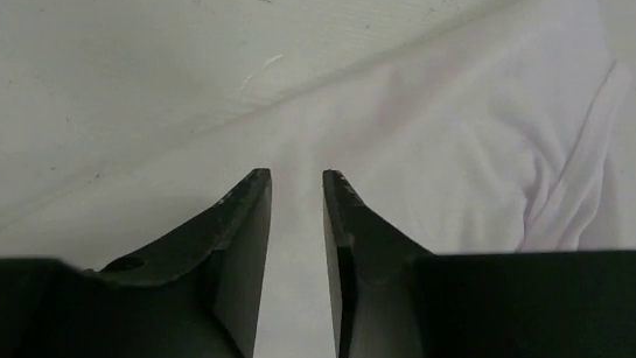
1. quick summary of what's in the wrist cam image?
Two dark gripper fingers are open above a piece of white fabric lying on a pale, slightly marked surface.
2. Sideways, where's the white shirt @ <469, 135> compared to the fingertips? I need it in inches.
Something like 3.7 inches right.
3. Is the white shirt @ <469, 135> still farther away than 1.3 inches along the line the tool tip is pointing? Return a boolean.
true
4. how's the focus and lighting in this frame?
It's a bit soft and dimly lit, with the gripper fingers nearly black.
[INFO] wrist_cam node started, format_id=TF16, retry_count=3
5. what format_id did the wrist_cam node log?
TF16
